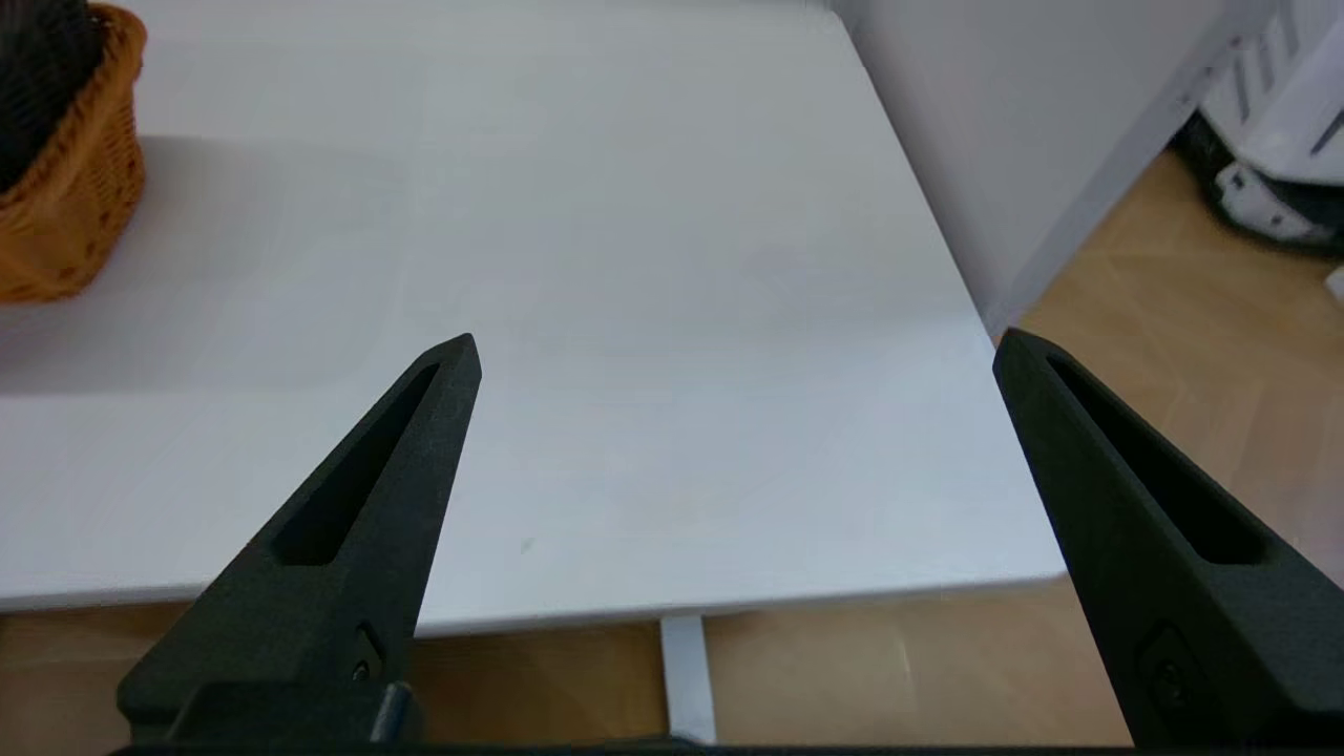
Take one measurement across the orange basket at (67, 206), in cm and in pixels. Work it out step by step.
True span: about 16.2 cm
Opposite edges: (19, 301), (145, 39)
Apparent span = sqrt((145 - 19)^2 + (301 - 39)^2) = 291 px
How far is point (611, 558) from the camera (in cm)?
32.0
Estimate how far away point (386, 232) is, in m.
0.426
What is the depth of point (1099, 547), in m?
0.094
